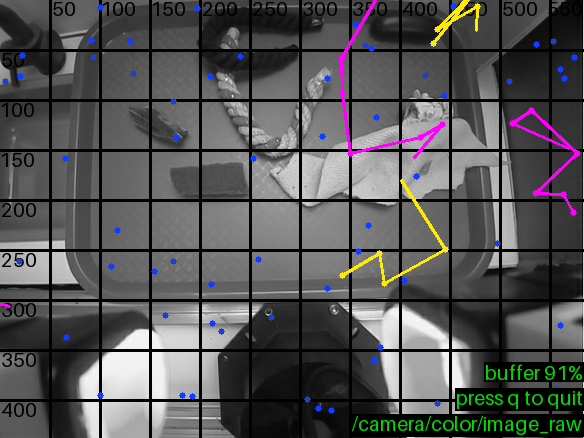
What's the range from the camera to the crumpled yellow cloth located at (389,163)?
Somewhere near 11.1 inches.
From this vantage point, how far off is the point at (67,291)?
Its depth is about 11.4 inches.
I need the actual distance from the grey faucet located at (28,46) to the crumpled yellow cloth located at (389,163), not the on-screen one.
Roughly 14.7 inches.
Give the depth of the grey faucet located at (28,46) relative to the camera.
I'd say 10.6 inches.
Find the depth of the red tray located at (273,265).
Roughly 11.3 inches.
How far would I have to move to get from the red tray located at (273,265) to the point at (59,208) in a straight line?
I'd say 8.9 inches.
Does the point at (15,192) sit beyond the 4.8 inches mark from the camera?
yes
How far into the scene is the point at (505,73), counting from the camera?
11.6 inches or so.
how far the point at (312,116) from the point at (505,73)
approx 8.4 inches
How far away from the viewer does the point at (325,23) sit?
The depth is 12.0 inches.
